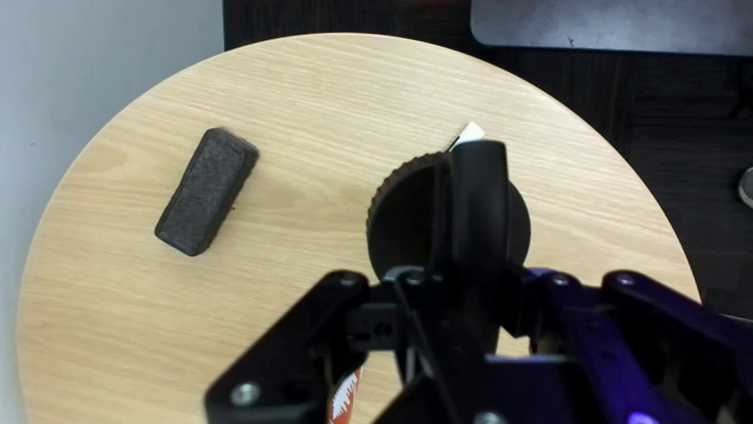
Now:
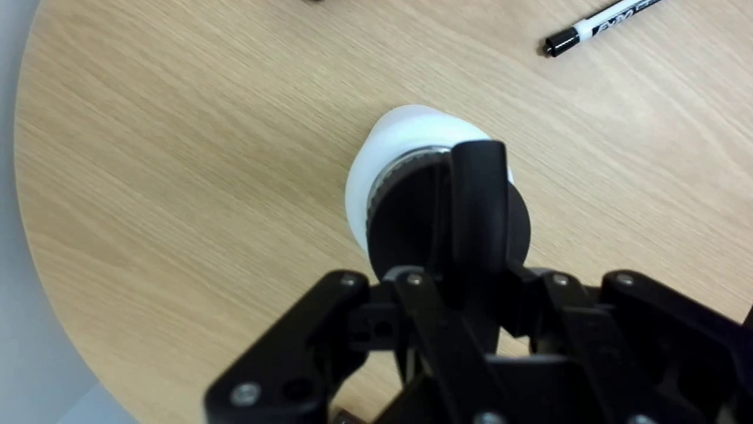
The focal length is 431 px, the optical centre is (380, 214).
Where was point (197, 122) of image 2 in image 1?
[150, 367]
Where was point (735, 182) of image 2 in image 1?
[624, 261]
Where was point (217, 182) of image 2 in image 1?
[181, 408]
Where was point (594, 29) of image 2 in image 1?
hidden
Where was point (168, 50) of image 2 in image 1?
[109, 322]
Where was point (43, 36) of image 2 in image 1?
[22, 343]
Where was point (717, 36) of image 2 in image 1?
[537, 152]
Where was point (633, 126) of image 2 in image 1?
hidden
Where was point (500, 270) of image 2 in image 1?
on the gripper
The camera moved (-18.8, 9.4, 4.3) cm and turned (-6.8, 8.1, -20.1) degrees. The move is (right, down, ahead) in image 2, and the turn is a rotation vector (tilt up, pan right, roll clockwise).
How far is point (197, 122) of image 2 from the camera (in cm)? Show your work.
In image 1: (150, 367)
Lens distortion: small
Corrected for the turn = (150, 367) rotated by (6.8, -8.1, 20.1) degrees = (39, 220)
Shift in x = 39 - 197 = -158 px
Pixels from centre = 39 - 380 = -341 px
Depth = (focal length · move right - pixels from centre · move ahead) / shift = (431 · (-18.8) - (-341) · 4.3) / (-158) = (-8102.8 - (-1466.3)) / (-158) = -6636.5 / (-158) = 42.0 cm
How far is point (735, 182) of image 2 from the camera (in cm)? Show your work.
In image 1: (624, 261)
Lens distortion: small
Corrected for the turn = (624, 261) rotated by (6.8, -8.1, 20.1) degrees = (528, 274)
Shift in x = 528 - 735 = -207 px
Pixels from centre = 528 - 380 = 148 px
Depth = (focal length · move right - pixels from centre · move ahead) / shift = (431 · (-18.8) - 148 · 4.3) / (-207) = (-8102.8 - 636.4) / (-207) = -8739.2 / (-207) = 42.2 cm
